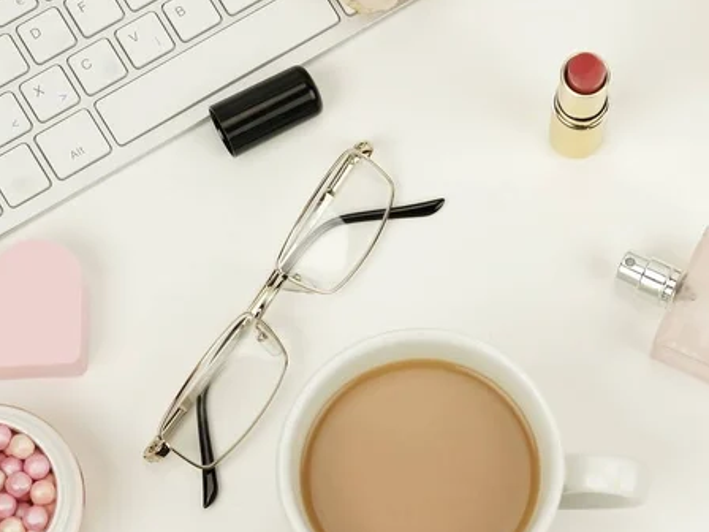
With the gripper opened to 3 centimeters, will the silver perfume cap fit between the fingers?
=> Yes
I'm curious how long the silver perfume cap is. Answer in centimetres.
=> 2.1 centimeters
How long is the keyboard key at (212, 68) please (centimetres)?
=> 8.6 centimeters
